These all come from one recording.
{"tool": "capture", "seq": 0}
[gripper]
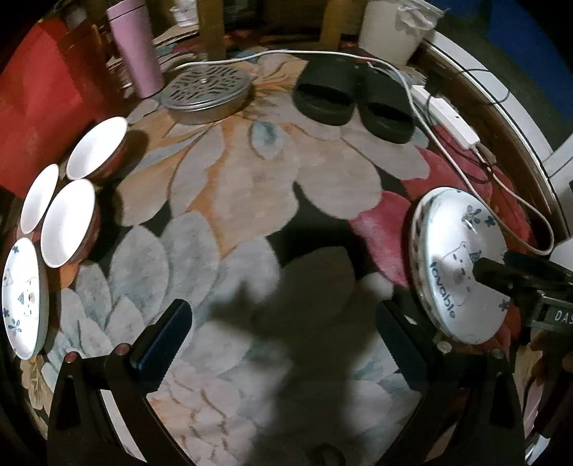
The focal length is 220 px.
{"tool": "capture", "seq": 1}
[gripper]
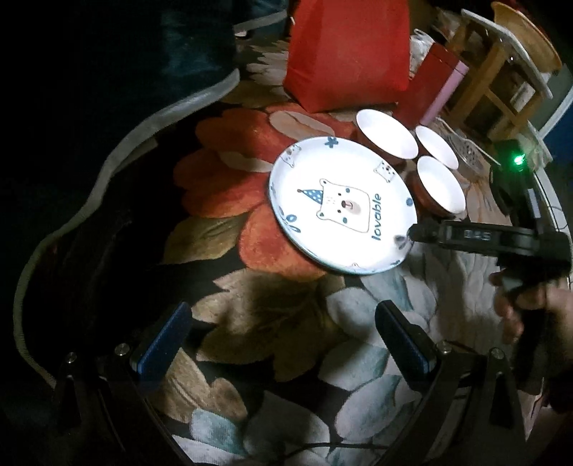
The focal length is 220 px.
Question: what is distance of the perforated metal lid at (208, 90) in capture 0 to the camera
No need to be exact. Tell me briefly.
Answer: 25 centimeters from the camera.

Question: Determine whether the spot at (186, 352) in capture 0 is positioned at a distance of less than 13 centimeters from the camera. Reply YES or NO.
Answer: NO

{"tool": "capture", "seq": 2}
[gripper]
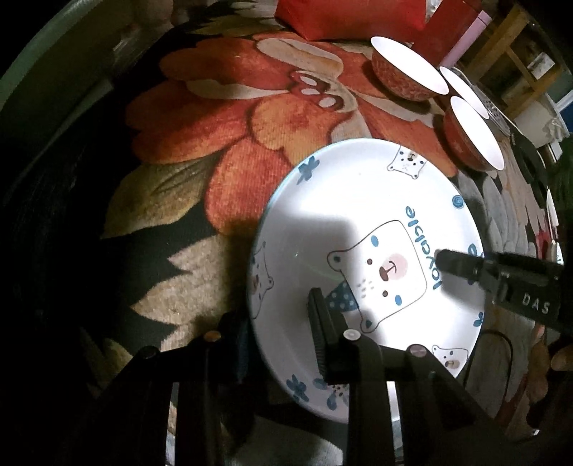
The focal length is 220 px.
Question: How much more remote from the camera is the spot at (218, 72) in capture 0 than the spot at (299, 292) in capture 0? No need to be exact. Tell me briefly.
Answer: Just about 7 centimeters.

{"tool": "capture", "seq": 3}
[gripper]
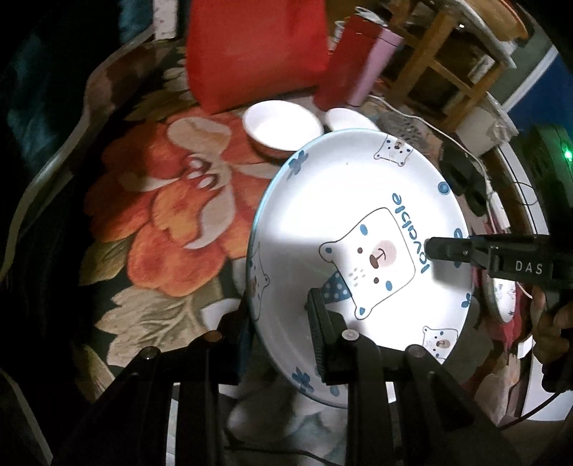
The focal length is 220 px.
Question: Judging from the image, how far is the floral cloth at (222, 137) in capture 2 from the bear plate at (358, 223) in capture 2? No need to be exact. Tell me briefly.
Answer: Around 12 centimeters, point to point.

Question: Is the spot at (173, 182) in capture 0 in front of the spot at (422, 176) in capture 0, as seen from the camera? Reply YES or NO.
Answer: YES

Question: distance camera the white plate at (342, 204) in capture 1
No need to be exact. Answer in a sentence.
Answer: I'd estimate 26 centimeters.

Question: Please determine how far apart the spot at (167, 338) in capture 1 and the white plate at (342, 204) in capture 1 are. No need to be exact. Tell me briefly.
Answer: approx 24 centimeters

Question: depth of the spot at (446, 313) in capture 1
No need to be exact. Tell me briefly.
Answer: Somewhere near 24 centimeters.

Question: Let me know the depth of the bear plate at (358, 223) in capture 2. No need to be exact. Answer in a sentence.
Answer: It's roughly 15 centimeters from the lens.

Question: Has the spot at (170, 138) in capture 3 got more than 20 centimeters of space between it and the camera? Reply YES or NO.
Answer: YES

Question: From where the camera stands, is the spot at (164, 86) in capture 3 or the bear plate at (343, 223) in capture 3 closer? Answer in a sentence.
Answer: The bear plate at (343, 223) in capture 3 is the nearer one.

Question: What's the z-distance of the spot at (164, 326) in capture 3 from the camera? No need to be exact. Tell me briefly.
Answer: Close to 20 centimeters.

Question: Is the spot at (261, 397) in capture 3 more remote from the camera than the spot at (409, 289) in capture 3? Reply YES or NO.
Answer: YES

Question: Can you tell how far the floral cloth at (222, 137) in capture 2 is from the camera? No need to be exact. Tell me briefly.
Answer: About 15 centimeters from the camera.

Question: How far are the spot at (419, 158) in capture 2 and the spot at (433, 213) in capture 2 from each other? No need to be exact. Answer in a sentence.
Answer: The distance is about 5 centimeters.

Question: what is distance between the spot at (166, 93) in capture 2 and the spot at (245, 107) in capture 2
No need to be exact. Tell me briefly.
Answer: roughly 8 centimeters

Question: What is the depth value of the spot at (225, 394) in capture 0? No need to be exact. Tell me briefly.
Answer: Roughly 16 centimeters.

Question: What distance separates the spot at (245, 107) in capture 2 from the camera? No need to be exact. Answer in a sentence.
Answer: I'd estimate 16 centimeters.

